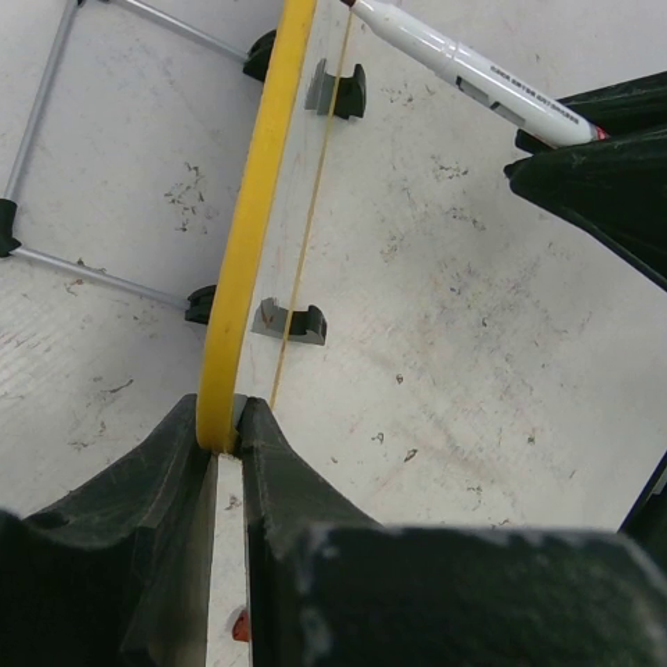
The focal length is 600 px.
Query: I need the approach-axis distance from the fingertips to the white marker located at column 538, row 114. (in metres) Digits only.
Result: 0.070
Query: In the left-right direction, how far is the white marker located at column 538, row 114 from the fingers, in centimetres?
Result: right by 8.4
